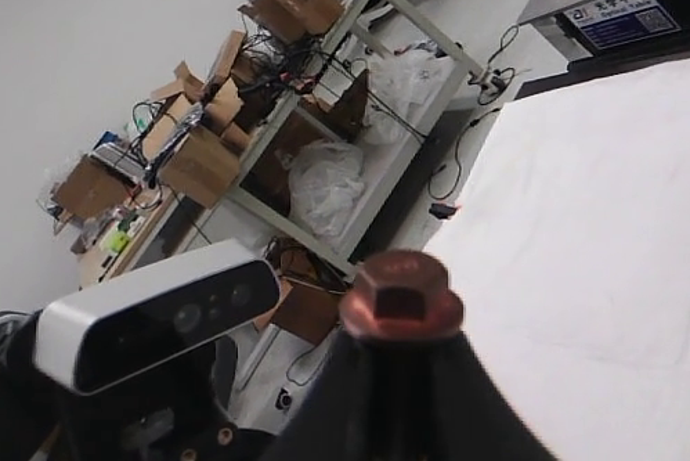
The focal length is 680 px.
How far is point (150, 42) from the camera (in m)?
3.979
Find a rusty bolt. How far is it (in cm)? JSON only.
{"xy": [398, 301], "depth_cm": 10.5}
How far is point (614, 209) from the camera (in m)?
0.597
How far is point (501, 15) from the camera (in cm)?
332.9
